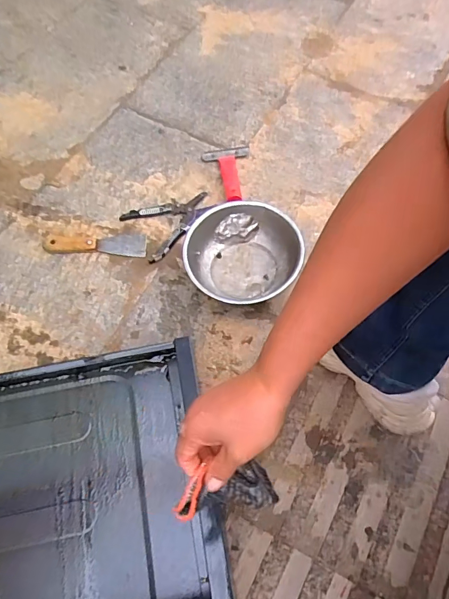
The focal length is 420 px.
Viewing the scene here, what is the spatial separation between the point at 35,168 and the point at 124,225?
0.254 m

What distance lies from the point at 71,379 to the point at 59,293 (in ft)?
0.567

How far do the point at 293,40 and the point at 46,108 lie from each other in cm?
62.7

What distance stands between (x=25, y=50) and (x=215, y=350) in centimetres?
96.0

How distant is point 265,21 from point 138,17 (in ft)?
1.116

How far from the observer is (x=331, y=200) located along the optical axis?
2.705 feet

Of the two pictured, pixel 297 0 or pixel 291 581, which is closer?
pixel 291 581

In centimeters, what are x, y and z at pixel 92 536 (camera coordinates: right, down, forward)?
(-18.1, 32.5, 57.0)

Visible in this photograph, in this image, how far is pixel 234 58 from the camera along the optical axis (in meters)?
1.058

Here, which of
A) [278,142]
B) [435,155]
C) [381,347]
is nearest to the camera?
[435,155]

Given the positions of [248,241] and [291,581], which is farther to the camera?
[248,241]

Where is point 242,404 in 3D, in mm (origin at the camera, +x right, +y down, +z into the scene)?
(14, 80, 315)

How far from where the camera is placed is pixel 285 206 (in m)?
0.830

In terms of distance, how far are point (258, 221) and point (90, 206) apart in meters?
0.343

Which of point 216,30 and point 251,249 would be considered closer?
point 251,249

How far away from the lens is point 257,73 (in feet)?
3.372

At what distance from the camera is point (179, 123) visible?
957mm

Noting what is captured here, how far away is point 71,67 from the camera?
107.5 cm

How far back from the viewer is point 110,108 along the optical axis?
98.5cm

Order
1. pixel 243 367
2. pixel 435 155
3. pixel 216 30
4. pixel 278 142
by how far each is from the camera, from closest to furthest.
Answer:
1. pixel 435 155
2. pixel 243 367
3. pixel 278 142
4. pixel 216 30

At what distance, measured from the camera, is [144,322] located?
0.728 metres

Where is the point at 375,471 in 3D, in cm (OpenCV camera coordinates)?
(22.1, 25.1, 58.8)

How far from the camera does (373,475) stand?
0.587 metres
